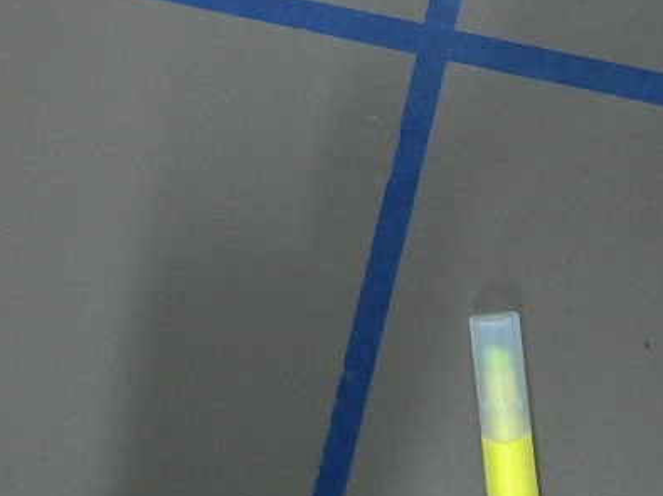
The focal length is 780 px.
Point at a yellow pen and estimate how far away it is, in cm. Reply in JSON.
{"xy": [497, 332], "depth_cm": 23.7}
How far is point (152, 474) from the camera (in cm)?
25.5
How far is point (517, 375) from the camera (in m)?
0.24
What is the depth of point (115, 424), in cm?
25.6
